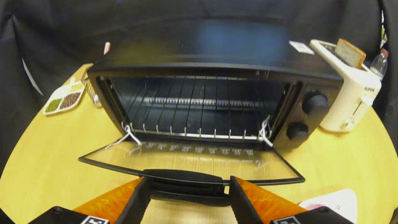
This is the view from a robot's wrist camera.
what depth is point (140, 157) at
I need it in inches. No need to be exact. 11 in
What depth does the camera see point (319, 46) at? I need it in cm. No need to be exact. 32 cm
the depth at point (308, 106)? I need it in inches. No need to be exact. 7 in
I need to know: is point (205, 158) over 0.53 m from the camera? No
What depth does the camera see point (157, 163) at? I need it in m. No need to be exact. 0.27 m
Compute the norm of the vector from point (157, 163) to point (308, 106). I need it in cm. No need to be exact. 25 cm
